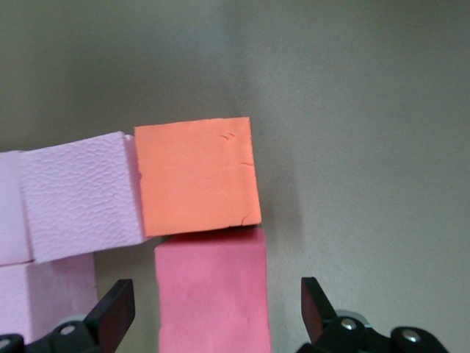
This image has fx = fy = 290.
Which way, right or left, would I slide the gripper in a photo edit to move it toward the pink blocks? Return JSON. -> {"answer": "left"}
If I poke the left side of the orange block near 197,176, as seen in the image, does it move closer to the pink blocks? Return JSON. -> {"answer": "no"}
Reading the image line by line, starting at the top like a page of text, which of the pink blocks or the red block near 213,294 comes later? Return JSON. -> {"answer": "the red block"}
